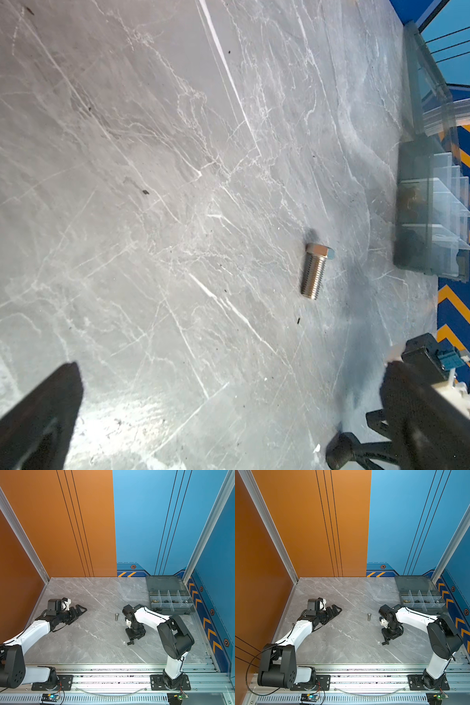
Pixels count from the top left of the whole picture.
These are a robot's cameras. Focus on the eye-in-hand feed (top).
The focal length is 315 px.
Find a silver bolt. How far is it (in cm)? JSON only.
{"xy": [315, 271], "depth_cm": 30.9}
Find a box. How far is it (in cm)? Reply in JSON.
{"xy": [422, 198], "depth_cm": 48.1}
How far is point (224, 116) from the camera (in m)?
0.245
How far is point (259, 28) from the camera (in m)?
0.276
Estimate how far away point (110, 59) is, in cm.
18.3
